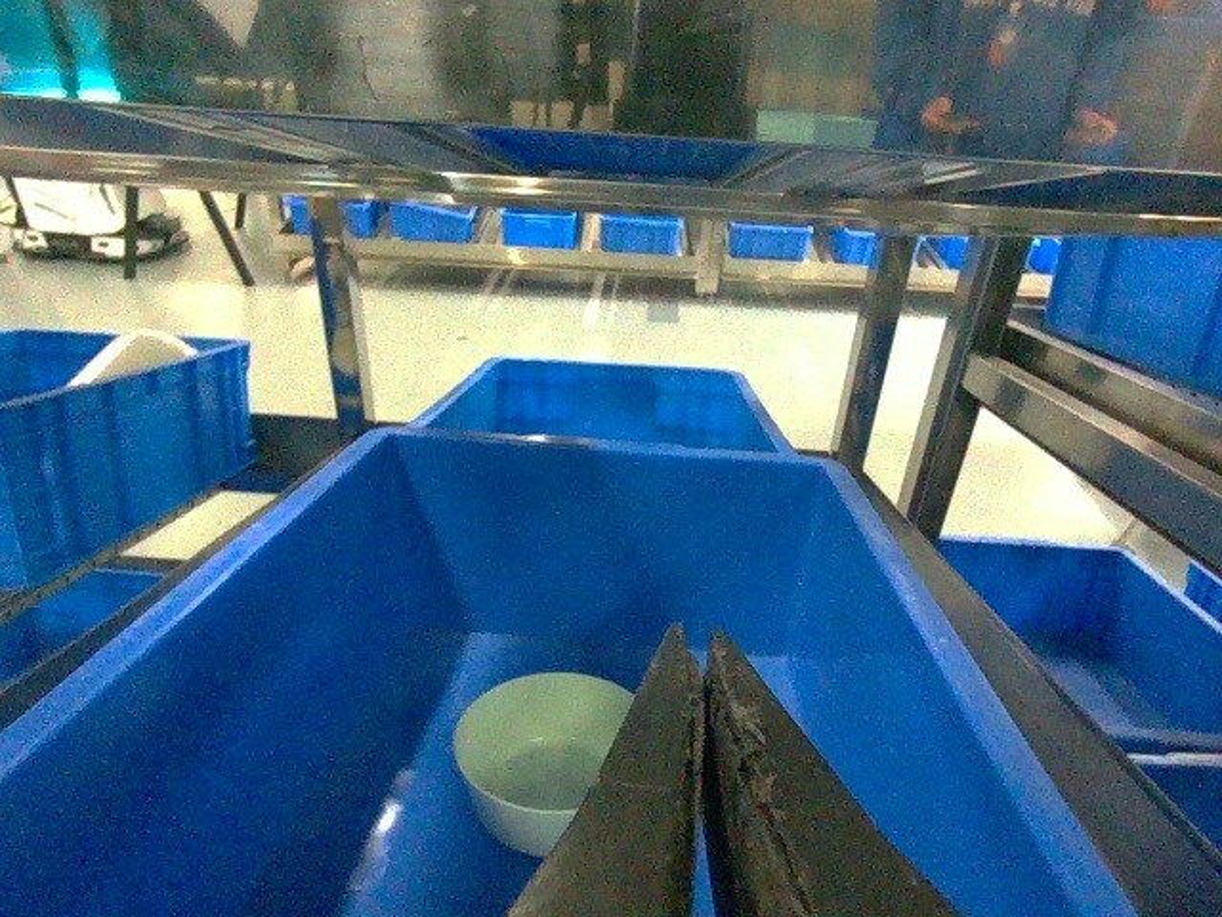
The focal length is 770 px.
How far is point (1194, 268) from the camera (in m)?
0.72
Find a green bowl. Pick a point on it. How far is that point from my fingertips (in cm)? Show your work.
Where the fingertips would meet: at (693, 645), depth ≈ 10.1 cm
Green bowl: at (545, 759), depth ≈ 48.4 cm
Forward = object depth - fingertip depth = 48.4 - 10.1 = 38.3 cm
Right of the fingertips ≈ -6.0 cm
Down from the fingertips ≈ 15.9 cm
Total distance = sqrt(forward^2 + right^2 + down^2) = sqrt(38.3^2 + (-6.0)^2 + 15.9^2) = 41.9 cm
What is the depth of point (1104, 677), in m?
1.14
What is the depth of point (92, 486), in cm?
71.8
